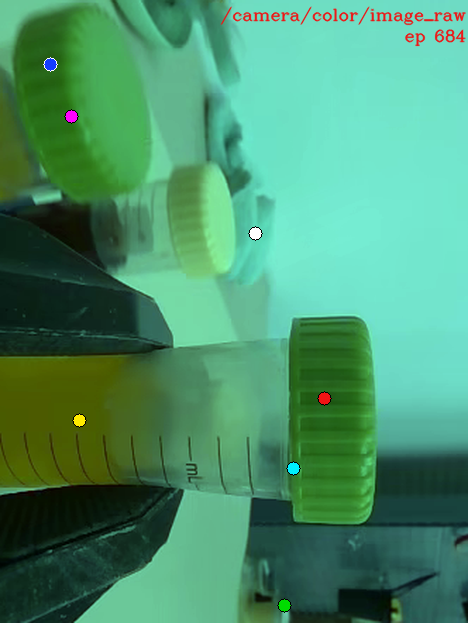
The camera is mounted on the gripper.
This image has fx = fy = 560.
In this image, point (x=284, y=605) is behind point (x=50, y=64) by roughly 106.3 centimeters.
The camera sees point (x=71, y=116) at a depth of 9.9 centimeters.
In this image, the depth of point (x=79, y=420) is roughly 8.8 centimeters.
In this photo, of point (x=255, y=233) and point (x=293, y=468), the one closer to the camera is point (x=293, y=468).
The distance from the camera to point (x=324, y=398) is 7.6 centimeters.
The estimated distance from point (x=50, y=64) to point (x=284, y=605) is 127.4 centimeters.
